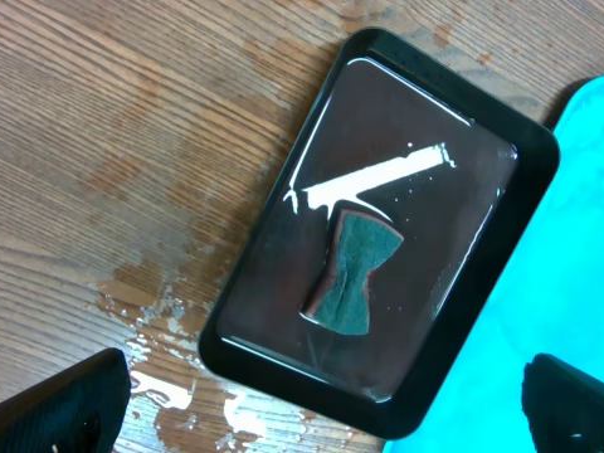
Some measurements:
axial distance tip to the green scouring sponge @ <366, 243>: 201 mm
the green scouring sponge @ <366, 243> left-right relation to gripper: Right
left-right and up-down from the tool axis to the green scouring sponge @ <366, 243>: 30 mm right / 74 mm down
